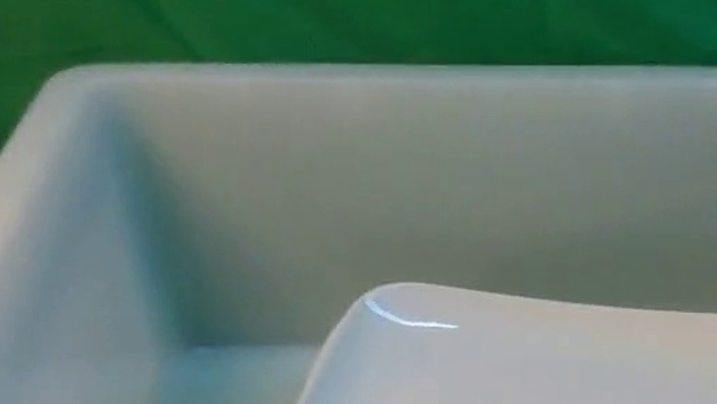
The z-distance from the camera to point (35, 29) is 25 inches.
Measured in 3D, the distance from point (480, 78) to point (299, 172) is 4 inches.
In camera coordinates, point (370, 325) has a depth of 22 inches.
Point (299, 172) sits 24 inches from the camera.
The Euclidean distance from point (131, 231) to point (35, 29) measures 4 inches.
